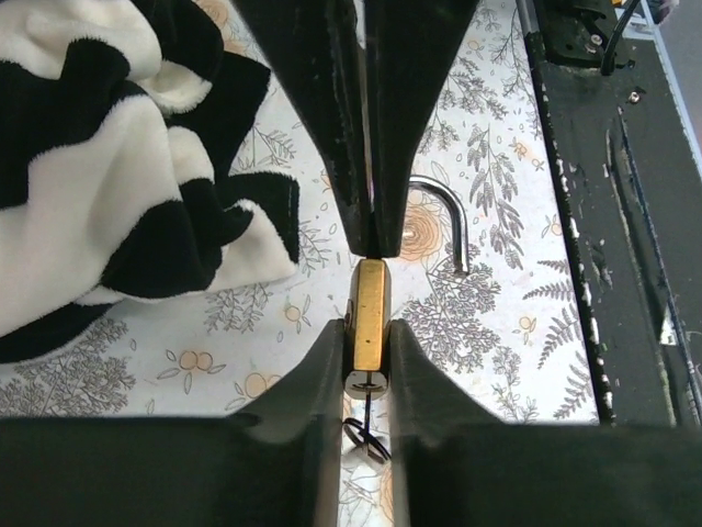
[request] which is deeper point column 126, row 343 or point column 344, row 33
Options: point column 126, row 343 | point column 344, row 33
[reply] point column 126, row 343
[request] Point column 337, row 309 is further than point column 354, row 299 by how much?
Options: 14.0 centimetres | 3.7 centimetres | 7.2 centimetres
[reply] 14.0 centimetres
[request] How much farther into the scene does point column 636, row 211 lie than point column 154, row 466?
Options: 17.4 centimetres | 82.6 centimetres | 29.2 centimetres | 49.1 centimetres
[reply] 29.2 centimetres
